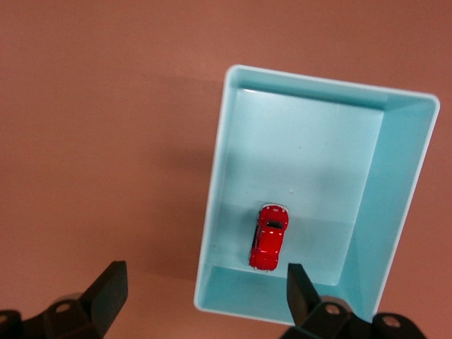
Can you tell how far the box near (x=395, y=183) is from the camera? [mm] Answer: about 353 millimeters
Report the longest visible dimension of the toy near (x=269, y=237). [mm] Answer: about 106 millimeters
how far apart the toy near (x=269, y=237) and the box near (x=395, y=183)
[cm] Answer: about 19 centimeters
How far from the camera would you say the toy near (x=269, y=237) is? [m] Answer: about 0.41 meters
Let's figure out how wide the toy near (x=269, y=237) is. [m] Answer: about 0.04 meters
